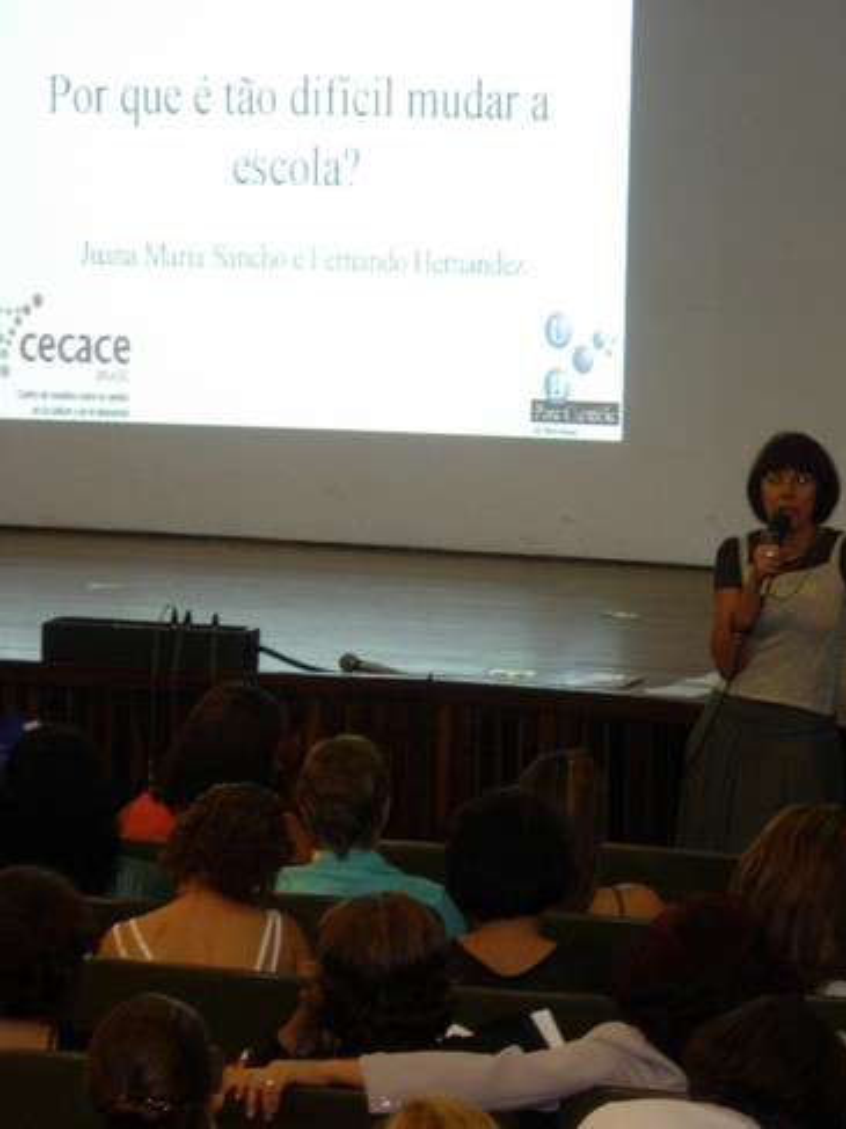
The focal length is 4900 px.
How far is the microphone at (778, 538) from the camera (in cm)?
1207.0
